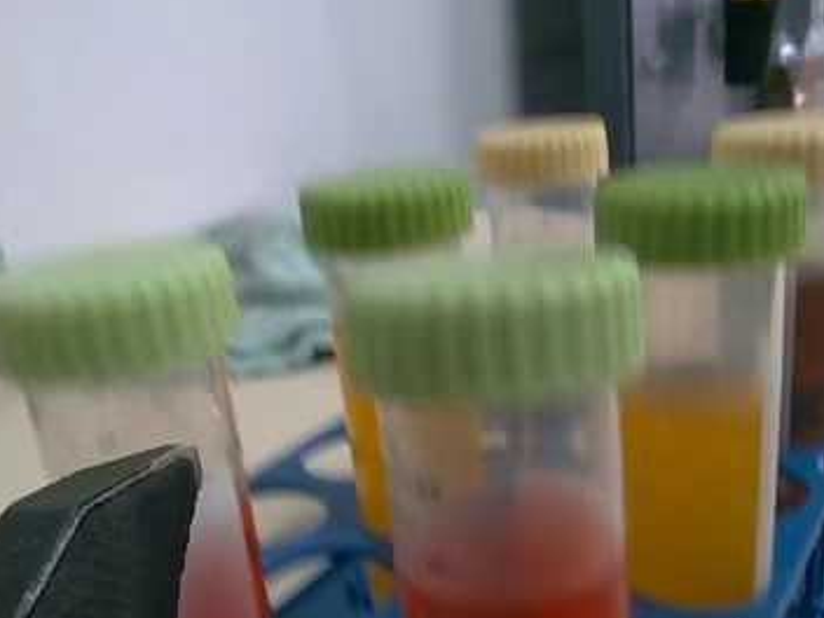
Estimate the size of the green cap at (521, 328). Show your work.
Physical span ≈ 3.2 cm
Endpoints: (348, 343), (642, 318)
Span in pixels = √((642 - 348)² + (343 - 318)²) = 295 px
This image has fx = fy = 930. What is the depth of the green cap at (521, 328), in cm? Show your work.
Depth = focal length · physical span / span in pixels = 930 · 3.2 / 295 = 10.1 cm
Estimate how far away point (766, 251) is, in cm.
14.3
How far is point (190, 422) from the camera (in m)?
0.128
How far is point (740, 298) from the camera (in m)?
0.147
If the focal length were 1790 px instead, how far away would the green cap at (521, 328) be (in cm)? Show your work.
Depth = focal length · physical span / span in pixels = 1790 · 3.2 / 295 = 19.4 cm
